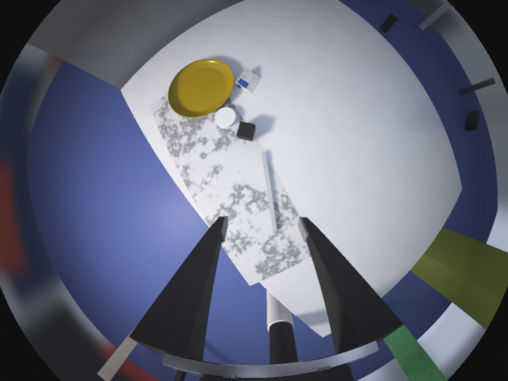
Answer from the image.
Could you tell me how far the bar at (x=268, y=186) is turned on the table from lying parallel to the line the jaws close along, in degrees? 80°.
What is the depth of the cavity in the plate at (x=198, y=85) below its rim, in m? 0.02 metres.
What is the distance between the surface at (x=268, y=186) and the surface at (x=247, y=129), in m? 0.14 metres.
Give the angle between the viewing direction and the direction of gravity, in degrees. 6°.
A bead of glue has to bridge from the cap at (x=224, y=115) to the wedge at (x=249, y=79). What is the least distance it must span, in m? 0.07 metres.
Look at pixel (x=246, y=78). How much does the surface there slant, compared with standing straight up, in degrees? 59°.
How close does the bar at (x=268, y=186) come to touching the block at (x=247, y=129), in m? 0.04 metres.
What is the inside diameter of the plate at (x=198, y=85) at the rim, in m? 0.19 metres.
